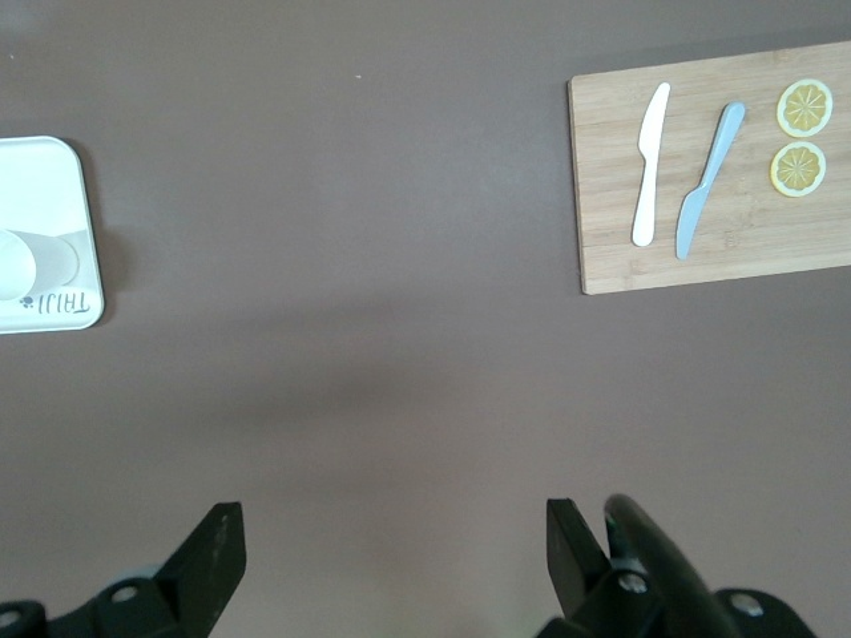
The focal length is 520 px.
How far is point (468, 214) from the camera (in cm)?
58.9
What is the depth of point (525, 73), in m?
0.563
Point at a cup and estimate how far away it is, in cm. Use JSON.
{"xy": [36, 262], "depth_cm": 52.2}
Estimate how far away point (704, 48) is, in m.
0.557
